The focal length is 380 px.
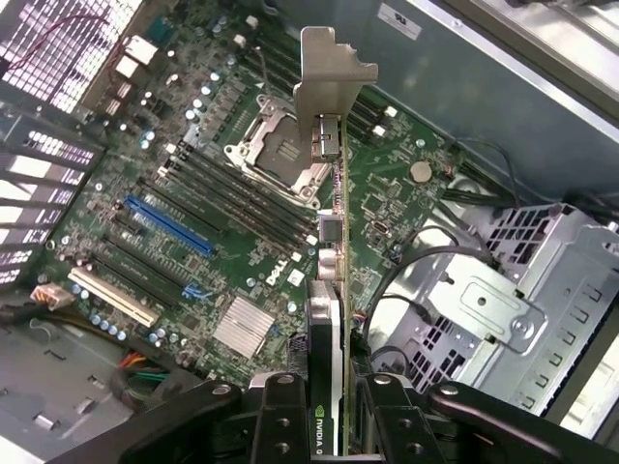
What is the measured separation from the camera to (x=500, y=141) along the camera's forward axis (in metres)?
0.30

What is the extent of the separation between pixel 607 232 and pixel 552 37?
242 mm

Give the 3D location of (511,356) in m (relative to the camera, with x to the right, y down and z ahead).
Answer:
(0.151, 0.089, 0.281)

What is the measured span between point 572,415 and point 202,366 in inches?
11.97

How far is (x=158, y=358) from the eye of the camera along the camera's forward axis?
336mm

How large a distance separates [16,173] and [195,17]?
0.21 m

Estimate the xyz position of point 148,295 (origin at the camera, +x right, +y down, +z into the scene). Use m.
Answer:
(-0.148, 0.054, 0.349)

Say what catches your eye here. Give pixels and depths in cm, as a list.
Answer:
- motherboard (193, 221): 35.1 cm

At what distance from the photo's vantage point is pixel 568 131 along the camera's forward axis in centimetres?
23.5

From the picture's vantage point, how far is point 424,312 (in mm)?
368

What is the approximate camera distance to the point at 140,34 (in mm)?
330

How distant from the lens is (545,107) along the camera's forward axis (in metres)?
0.23

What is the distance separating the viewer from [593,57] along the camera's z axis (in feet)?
1.22

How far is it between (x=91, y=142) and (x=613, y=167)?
1.313 feet

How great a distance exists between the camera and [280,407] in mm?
89

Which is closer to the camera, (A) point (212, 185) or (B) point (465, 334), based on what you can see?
(B) point (465, 334)

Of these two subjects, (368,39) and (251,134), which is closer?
(368,39)

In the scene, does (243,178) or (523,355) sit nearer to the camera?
(523,355)
